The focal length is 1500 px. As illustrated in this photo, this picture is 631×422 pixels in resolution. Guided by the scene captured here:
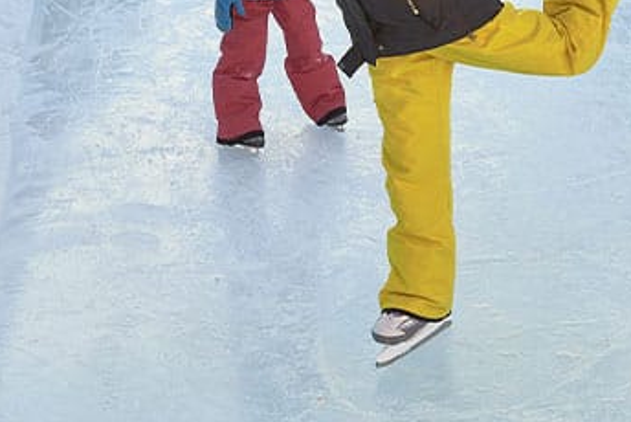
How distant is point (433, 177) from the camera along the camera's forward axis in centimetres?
382

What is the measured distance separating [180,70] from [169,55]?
0.68ft

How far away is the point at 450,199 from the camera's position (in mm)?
3892

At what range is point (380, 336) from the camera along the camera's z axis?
386 cm

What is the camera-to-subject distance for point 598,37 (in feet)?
12.8

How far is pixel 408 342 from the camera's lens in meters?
3.84

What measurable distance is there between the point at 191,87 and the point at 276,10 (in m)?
0.84

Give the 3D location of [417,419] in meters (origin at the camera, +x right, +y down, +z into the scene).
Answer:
(0.24, 0.49, 3.58)

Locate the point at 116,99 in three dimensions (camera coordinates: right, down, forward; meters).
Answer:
(-0.78, -0.44, 5.95)

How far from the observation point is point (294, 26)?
540cm

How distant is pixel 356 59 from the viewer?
3.84m

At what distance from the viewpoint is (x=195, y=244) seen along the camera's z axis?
4.65 meters

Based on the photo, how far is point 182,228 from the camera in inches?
188

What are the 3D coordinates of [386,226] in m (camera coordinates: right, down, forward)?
(0.22, 0.05, 4.72)
